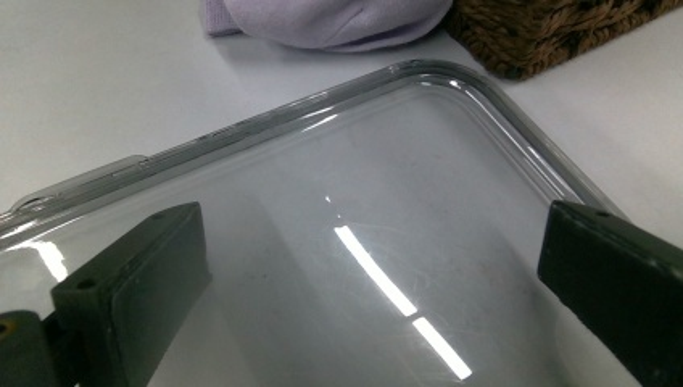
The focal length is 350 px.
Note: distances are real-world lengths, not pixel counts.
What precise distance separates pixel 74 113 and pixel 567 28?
0.606ft

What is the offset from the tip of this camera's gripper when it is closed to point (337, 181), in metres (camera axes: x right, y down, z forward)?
(-0.010, -0.010, 0.005)

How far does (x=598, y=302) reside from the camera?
0.231ft

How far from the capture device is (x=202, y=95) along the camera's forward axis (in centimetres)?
13.7

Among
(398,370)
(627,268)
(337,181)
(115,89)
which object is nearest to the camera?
(627,268)

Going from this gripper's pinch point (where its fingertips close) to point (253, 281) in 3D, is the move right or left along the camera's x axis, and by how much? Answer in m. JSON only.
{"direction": "left", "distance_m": 0.034}

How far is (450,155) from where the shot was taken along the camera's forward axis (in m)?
0.122

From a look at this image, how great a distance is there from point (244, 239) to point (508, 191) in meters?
0.086

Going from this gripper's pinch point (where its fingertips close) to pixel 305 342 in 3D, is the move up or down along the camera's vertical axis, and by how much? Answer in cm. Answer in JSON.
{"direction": "down", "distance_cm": 3.4}

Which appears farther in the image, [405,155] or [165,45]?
[165,45]

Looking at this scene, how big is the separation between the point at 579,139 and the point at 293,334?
118 millimetres

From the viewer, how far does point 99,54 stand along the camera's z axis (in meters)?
0.150

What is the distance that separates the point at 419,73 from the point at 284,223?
8.0cm

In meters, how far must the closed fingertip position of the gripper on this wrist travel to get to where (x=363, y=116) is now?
0.039

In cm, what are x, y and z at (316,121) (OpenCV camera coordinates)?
(-0.9, -2.6, 12.9)

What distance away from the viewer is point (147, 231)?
6.9 cm

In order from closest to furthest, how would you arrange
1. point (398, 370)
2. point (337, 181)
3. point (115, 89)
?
point (398, 370)
point (337, 181)
point (115, 89)

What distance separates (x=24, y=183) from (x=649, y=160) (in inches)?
8.49

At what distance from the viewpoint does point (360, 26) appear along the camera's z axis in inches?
5.00

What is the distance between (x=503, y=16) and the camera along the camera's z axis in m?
0.122

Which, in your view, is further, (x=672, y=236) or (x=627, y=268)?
(x=672, y=236)

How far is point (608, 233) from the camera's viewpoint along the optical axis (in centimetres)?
6.7

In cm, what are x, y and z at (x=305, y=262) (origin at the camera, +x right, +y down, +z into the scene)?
(-1.1, 2.1, 10.4)

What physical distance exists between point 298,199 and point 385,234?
0.030 meters

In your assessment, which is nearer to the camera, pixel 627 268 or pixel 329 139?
pixel 627 268

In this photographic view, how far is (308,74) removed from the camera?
141 millimetres

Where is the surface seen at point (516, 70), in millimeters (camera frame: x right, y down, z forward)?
(66, -46, 131)
